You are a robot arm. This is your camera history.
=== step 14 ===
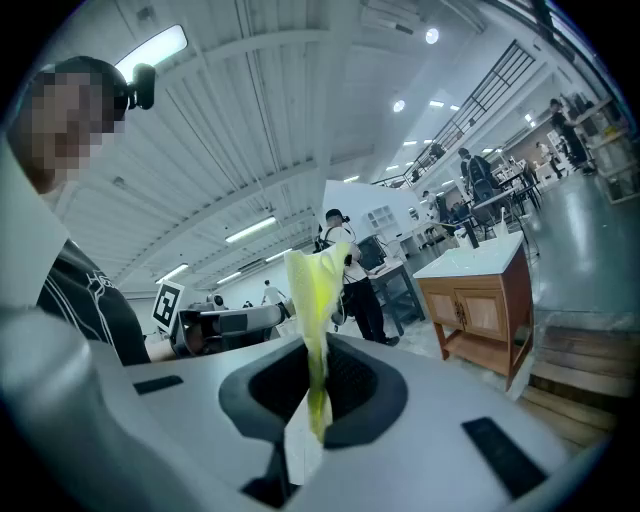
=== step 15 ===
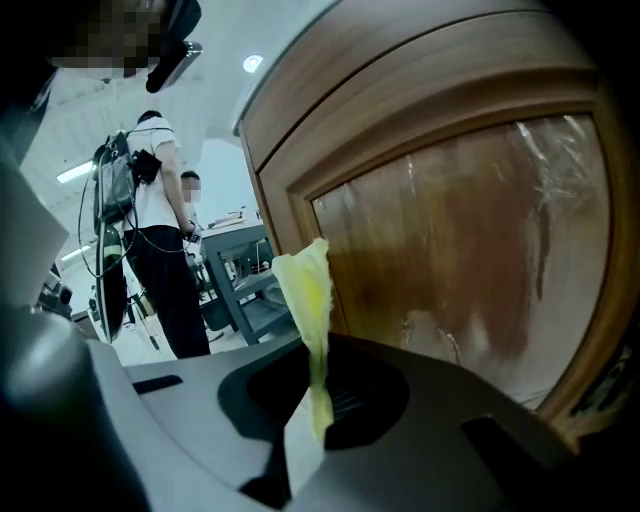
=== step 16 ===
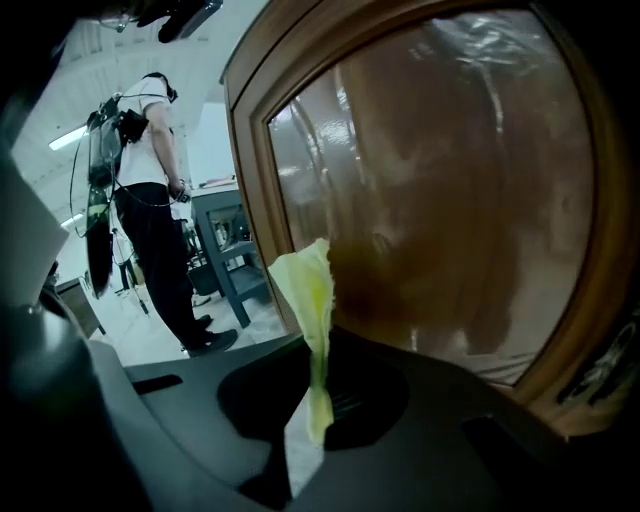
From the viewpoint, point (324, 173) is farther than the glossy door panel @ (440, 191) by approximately 0.03 m.
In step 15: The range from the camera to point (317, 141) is 0.08 m.
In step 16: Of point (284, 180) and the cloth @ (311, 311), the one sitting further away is point (284, 180).
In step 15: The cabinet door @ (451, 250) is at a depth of 0.06 m.
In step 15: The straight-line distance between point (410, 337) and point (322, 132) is 0.14 m.
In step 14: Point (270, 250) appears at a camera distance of 4.49 m.
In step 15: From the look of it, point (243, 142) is 0.13 m from the camera.
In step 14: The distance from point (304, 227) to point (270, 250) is 1.26 m.
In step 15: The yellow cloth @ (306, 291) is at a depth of 0.08 m.
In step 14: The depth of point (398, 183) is 4.68 m.
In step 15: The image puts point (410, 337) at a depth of 0.08 m.
